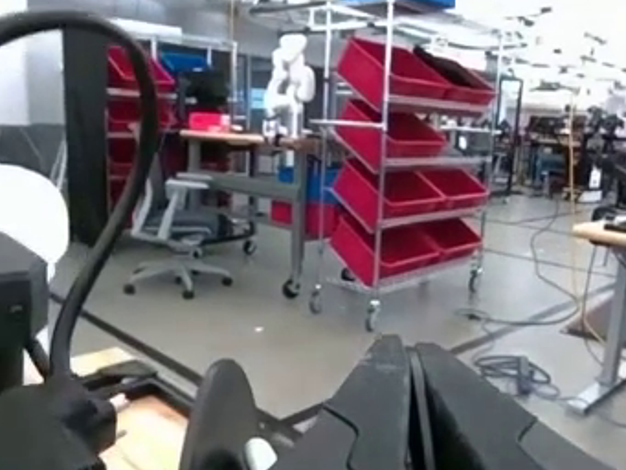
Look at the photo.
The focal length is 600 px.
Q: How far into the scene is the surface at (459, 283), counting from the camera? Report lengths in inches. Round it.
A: 162
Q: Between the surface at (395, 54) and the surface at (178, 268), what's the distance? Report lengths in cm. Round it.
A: 187
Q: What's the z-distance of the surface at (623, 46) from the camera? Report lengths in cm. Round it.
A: 499
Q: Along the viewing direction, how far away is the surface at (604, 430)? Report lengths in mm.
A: 2188
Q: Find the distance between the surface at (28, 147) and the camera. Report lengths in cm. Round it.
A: 471
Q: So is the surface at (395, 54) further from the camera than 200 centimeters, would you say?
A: yes
